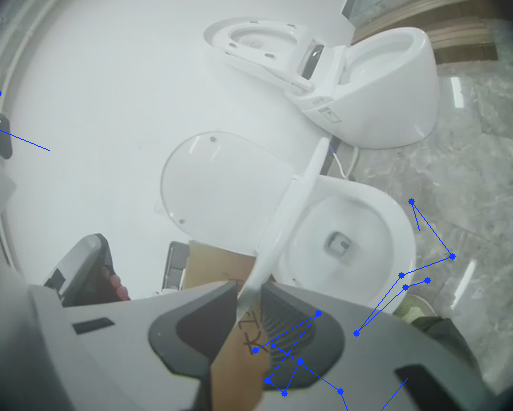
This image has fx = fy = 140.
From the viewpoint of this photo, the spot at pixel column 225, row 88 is 58.8 cm away.
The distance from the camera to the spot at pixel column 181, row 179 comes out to 39.0 cm.
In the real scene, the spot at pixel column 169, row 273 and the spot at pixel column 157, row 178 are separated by 45.1 cm, point to point.
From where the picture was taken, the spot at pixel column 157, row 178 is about 60.5 cm away.
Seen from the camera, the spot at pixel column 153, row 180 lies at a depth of 60.1 cm.
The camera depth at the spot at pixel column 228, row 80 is 58.1 cm.
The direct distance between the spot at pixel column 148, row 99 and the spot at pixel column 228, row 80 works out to 39.8 cm.
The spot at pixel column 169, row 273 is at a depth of 54.0 cm.
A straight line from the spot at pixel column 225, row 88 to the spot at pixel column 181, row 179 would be 53.9 cm long.
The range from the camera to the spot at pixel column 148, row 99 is 49.2 cm.
